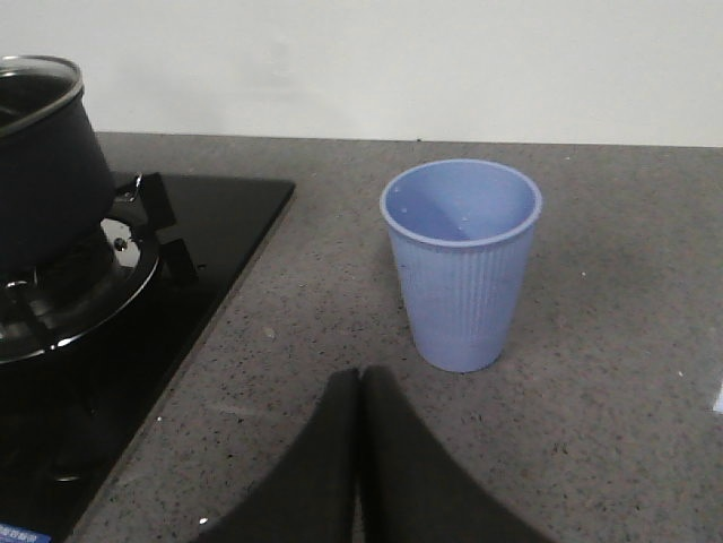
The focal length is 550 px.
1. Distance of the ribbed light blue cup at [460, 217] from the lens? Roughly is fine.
approximately 330mm
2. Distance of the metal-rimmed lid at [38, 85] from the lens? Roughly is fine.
approximately 390mm
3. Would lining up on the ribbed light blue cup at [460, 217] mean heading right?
yes
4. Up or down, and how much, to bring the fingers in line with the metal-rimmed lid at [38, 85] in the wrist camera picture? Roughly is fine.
up: 48mm
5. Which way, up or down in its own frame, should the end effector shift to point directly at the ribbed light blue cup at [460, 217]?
down
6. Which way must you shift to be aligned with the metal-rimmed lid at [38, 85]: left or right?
left
